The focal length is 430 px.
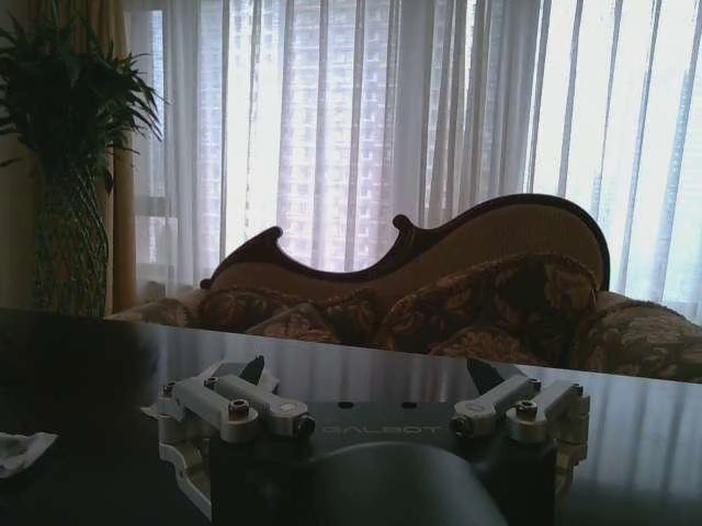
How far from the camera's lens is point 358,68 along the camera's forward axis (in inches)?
87.60

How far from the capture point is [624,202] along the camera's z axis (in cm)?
207.1

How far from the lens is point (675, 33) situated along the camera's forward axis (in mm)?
1956

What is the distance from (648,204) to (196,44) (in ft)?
8.202

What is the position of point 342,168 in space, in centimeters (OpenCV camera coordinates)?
(-1.9, -52.4, 230.4)

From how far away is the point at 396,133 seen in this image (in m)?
2.233

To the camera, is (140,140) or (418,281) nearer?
(418,281)

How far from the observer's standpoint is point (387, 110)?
7.302ft

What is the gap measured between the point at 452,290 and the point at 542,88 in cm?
129.5

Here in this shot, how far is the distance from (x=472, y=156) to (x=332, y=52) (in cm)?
91.0

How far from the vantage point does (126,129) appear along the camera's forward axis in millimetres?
2016

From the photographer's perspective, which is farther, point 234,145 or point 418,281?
point 234,145

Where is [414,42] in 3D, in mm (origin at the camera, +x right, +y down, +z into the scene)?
(343, -1137, 2168)

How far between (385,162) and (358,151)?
0.518 ft

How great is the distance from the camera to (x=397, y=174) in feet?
7.411

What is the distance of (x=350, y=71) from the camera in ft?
7.349

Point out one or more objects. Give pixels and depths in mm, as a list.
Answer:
- tabletop (110, 362): 495 mm

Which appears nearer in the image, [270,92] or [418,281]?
[418,281]
